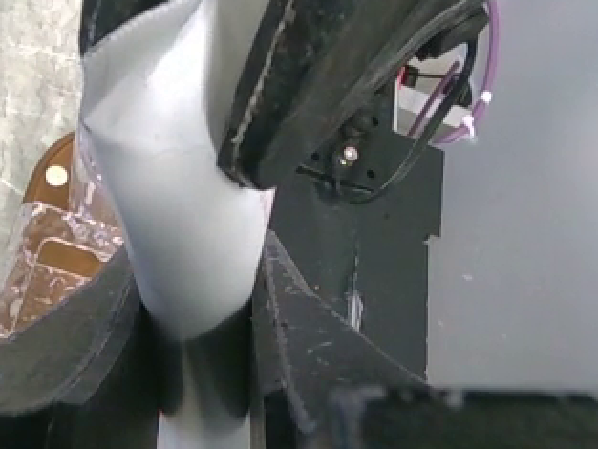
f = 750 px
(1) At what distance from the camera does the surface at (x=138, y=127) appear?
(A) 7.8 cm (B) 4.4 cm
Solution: (A)
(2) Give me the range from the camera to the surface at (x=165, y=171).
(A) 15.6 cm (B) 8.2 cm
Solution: (B)
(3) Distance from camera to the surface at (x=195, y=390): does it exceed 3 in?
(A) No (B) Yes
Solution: (B)
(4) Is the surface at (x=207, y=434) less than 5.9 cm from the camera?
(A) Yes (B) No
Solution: (B)
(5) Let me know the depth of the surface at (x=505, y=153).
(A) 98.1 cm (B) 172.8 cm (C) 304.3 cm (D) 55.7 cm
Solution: (D)
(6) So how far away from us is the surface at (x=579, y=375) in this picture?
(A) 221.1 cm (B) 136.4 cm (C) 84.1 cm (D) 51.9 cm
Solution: (D)
